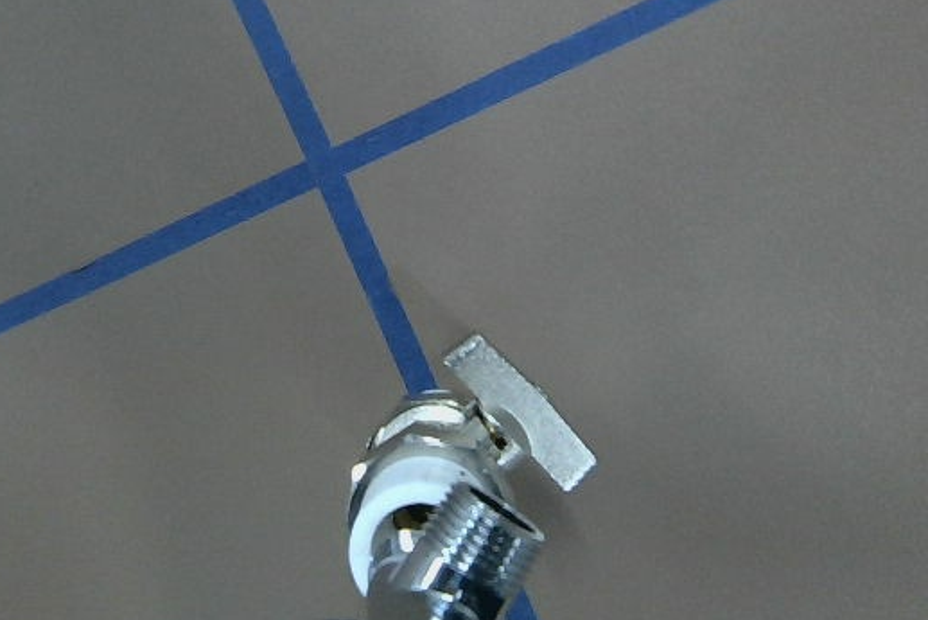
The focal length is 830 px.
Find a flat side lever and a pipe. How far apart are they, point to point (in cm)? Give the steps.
Flat side lever: pixel (526, 412), depth ≈ 22.4 cm
Pipe: pixel (471, 565), depth ≈ 15.0 cm
Offset across the image ≈ 2.8 cm
Depth offset = 22.4 − 15.0 = 7.4 cm
Distance = √(offset across the image² + depth offset²) = √(2.8² + 7.4²) = 7.9 cm
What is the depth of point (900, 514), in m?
0.26
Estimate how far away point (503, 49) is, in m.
0.27
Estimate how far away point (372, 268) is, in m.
0.28
